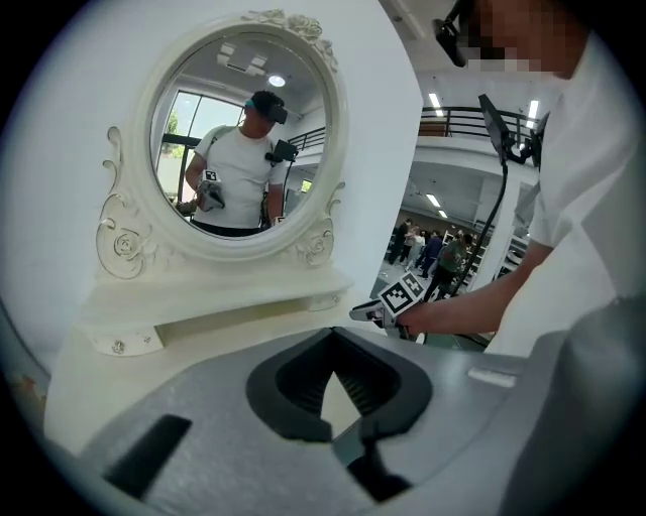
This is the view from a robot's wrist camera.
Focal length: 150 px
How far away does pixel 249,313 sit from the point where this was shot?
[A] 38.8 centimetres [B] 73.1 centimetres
[A]
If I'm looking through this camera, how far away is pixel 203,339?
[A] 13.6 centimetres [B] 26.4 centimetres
[B]
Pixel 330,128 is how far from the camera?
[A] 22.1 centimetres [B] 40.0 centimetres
[B]
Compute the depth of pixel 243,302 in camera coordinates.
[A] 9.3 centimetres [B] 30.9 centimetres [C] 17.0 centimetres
[B]
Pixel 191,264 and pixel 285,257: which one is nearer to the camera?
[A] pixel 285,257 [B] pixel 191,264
[B]
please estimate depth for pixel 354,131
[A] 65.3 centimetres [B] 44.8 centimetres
[B]
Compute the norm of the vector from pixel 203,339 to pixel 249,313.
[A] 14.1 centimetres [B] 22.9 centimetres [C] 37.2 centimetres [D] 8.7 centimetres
[A]
